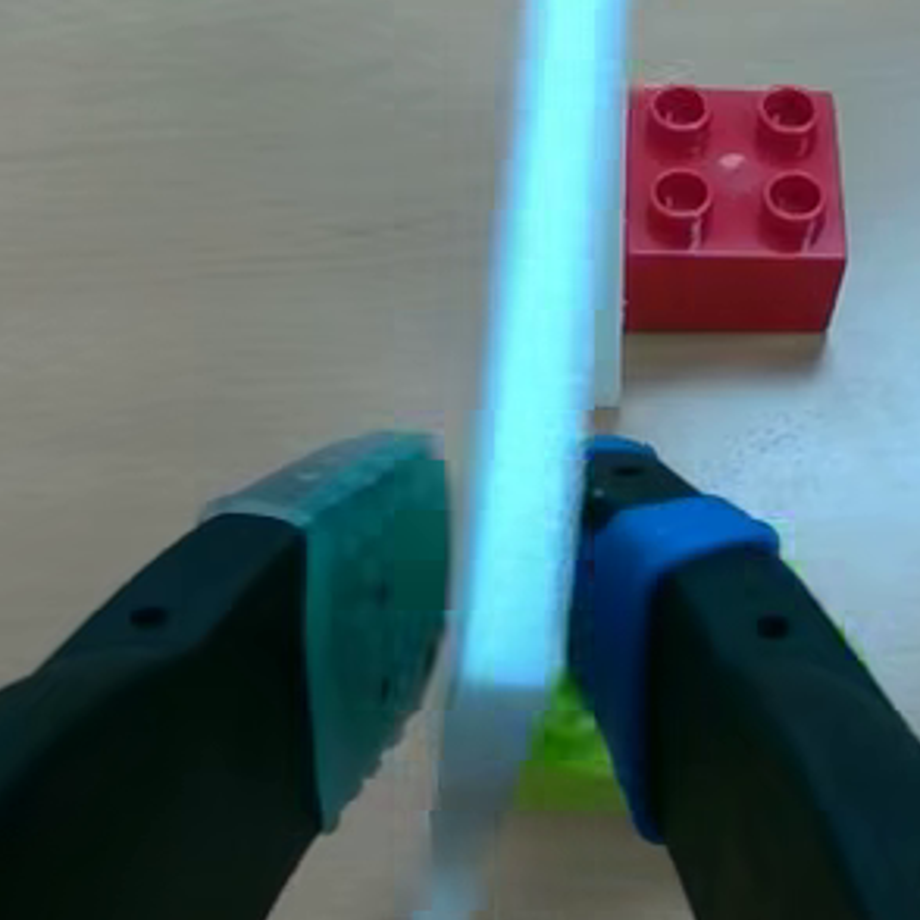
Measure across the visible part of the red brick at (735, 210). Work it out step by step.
Actual size ≈ 3.7 cm
Edges: (735, 92), (735, 333)
Apparent size = 333 - 92 = 241 px
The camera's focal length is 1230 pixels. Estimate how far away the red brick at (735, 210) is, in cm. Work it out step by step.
Distance from the camera = focal length · actual size / apparent size = 1230 · 3.7 / 241 = 18.9 cm
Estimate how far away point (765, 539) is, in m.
0.096
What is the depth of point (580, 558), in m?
0.101
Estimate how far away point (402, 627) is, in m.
0.116
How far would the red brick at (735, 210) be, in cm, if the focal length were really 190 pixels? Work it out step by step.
Distance from the camera = focal length · actual size / apparent size = 190 · 3.7 / 241 = 2.9 cm
